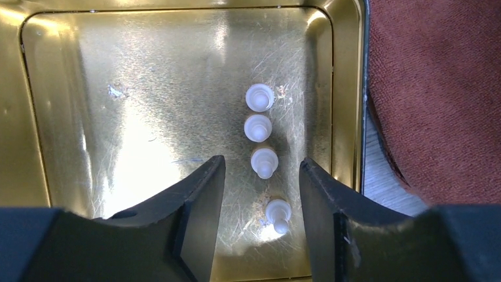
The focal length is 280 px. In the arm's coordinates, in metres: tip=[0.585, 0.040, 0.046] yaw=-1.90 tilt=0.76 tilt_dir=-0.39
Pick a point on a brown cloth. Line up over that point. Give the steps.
Brown cloth: at (459, 16)
Where the gripper would land: (258, 155)
Error right in the image ≈ 0.104 m
Error up in the image ≈ 0.076 m
Image right, in the arm's axes = (cos(yaw), sin(yaw)) = (cos(-1.90), sin(-1.90)) = (-0.323, -0.946)
Image up, in the arm's axes = (-sin(yaw), cos(yaw)) = (0.946, -0.323)
Move = error right × image right + error up × image up = 0.104 × (-0.323, -0.946) + 0.076 × (0.946, -0.323) = (0.038, -0.123) m
New position = tip + move = (0.585, 0.040) + (0.038, -0.123) = (0.623, -0.083) m
Distance to move = √(0.038² + (-0.123)²) = 0.129 m
Lined up to begin with (within 0.02 m)? 0.129 ≥ 0.02, so no
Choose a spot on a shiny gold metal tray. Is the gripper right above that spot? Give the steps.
Shiny gold metal tray: at (129, 62)
Where the gripper would land: (258, 155)
Error right in the image ≈ -0.072 m
Error up in the image ≈ 0.054 m
Image right, in the arm's axes = (cos(yaw), sin(yaw)) = (cos(-1.90), sin(-1.90)) = (-0.323, -0.946)
Image up, in the arm's axes = (-sin(yaw), cos(yaw)) = (0.946, -0.323)
Move = error right × image right + error up × image up = -0.072 × (-0.323, -0.946) + 0.054 × (0.946, -0.323) = (0.074, 0.051) m
New position = tip + move = (0.585, 0.040) + (0.074, 0.051) = (0.659, 0.091) m
Distance to move = √(0.074² + 0.051²) = 0.090 m
Lined up (within 0.02 m)? 0.090 ≥ 0.02, so no
